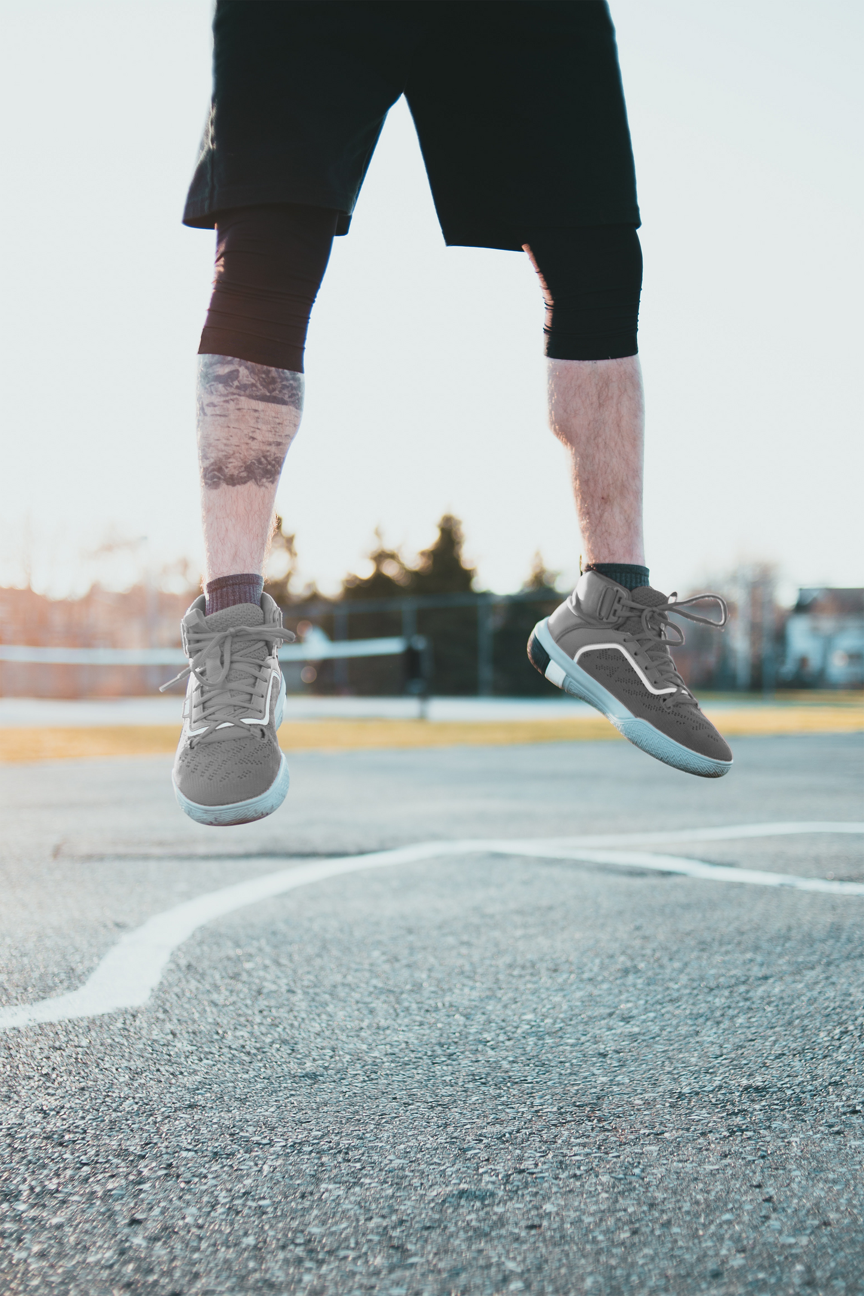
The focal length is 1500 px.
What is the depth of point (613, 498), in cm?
169.0
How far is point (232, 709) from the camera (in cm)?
153.9
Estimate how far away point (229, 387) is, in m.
1.584
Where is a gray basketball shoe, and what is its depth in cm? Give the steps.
Location: (231, 713)
Opposite edges: (226, 824), (236, 604)
Span in pixels = √((236 - 226)² + (824 - 604)²) = 220 px
Actual span ≈ 22.6 cm
Distance = focal length × actual span / span in pixels = 1500 × 22.6 / 220 = 154.1 cm
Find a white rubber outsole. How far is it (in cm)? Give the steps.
Location: (620, 714)
Opposite edges: (535, 636), (721, 776)
Span in pixels = √((721 - 535)² + (776 - 636)²) = 233 px
Actual span ≈ 26.0 cm
Distance = focal length × actual span / span in pixels = 1500 × 26.0 / 233 = 167.4 cm
